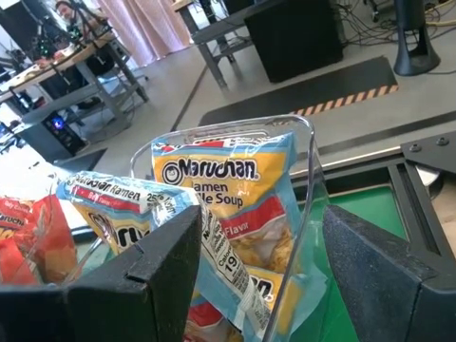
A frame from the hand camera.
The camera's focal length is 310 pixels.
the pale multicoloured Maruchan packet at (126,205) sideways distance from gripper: 2.6 inches to the left
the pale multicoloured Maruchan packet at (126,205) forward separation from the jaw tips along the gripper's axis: 1.5 inches
